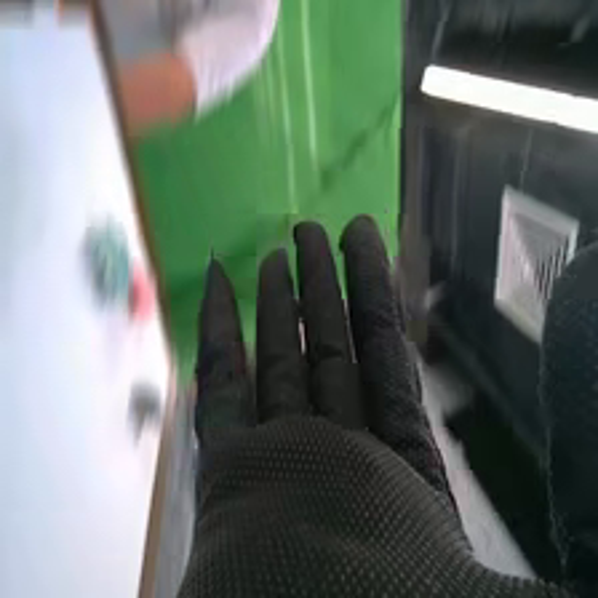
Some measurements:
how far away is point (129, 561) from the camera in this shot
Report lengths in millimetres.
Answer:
about 285 millimetres
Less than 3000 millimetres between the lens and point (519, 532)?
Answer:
yes
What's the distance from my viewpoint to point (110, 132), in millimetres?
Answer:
about 385 millimetres
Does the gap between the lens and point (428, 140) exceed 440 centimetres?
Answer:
no
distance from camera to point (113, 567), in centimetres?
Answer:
about 26 centimetres
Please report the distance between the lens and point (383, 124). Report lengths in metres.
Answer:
about 1.53 metres
